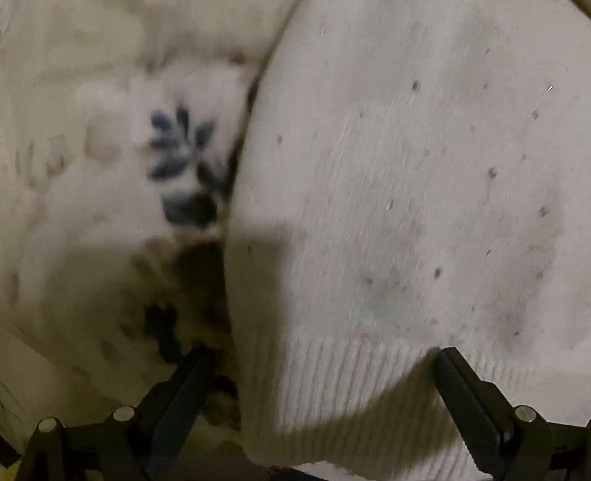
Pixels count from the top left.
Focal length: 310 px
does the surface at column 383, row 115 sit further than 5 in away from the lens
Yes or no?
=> no
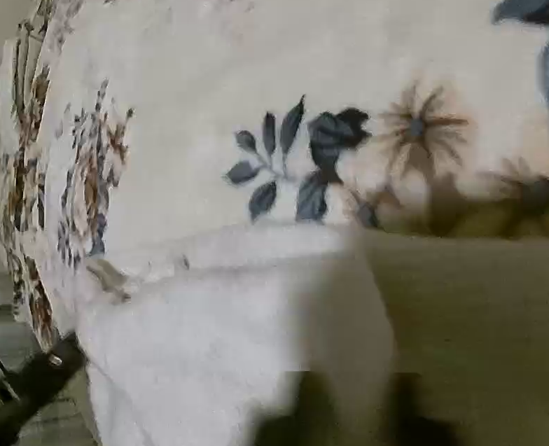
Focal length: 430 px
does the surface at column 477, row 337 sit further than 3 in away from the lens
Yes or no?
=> yes
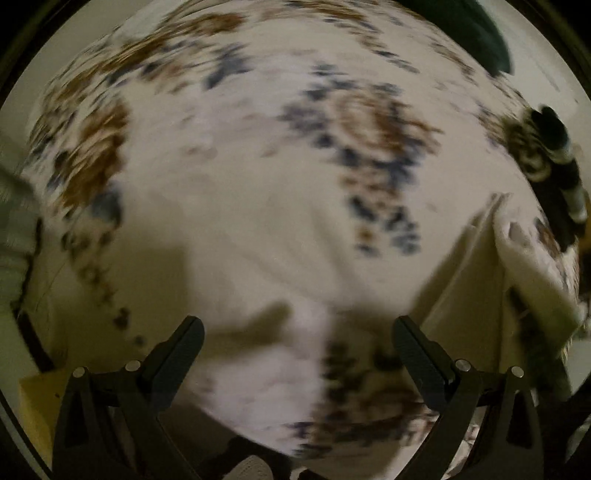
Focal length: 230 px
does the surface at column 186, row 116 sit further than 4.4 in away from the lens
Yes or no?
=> yes
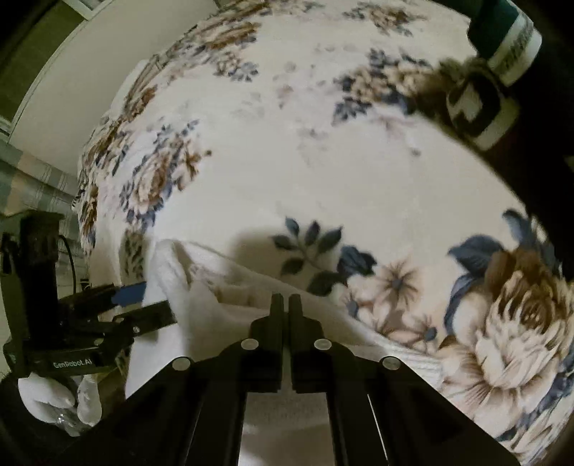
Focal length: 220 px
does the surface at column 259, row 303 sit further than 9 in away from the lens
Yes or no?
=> no
